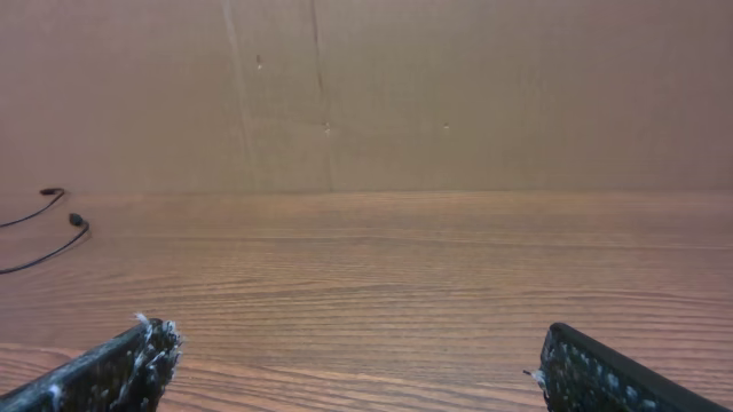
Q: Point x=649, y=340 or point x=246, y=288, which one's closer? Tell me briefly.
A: Going with point x=649, y=340.
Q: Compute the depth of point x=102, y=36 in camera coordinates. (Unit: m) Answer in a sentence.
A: I'd say 0.613 m.
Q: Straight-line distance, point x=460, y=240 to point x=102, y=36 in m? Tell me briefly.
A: Roughly 0.663 m in a straight line.
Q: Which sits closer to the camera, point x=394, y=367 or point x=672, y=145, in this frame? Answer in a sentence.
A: It looks like point x=394, y=367 is nearer.
